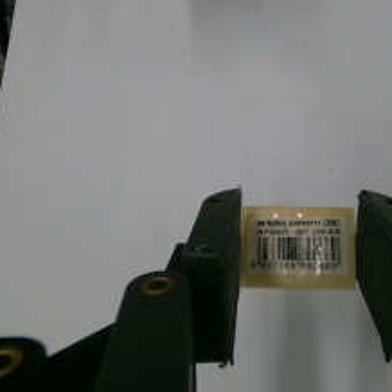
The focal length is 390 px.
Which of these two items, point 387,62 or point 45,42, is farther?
point 45,42

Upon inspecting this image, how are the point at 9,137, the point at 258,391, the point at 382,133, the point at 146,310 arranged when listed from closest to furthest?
the point at 146,310 → the point at 258,391 → the point at 382,133 → the point at 9,137

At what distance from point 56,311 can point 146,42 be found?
13.9 cm

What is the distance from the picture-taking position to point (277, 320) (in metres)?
0.153

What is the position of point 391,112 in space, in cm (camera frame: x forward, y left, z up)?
(17.6, -9.4, 4.0)

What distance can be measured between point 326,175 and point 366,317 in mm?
63

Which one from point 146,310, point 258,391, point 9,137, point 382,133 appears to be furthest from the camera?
point 9,137

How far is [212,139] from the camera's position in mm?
187

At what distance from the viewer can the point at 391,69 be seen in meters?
0.184

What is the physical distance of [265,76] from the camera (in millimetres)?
194

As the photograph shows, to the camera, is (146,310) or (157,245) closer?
(146,310)

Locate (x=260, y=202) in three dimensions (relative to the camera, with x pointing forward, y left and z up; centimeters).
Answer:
(17.2, -2.9, -0.3)

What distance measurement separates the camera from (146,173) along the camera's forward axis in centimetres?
18.6

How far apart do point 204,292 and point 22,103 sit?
0.583 feet

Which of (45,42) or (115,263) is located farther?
(45,42)

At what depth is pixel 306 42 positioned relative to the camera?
197mm

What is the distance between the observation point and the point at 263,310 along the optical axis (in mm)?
156

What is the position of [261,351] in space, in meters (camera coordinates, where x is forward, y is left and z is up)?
(0.151, -0.026, -0.061)

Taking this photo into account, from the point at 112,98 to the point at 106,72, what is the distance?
0.053 feet

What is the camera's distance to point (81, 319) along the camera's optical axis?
0.553ft

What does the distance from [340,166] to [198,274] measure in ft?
0.401

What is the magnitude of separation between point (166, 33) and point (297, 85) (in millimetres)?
77

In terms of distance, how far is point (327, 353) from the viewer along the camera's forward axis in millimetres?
146
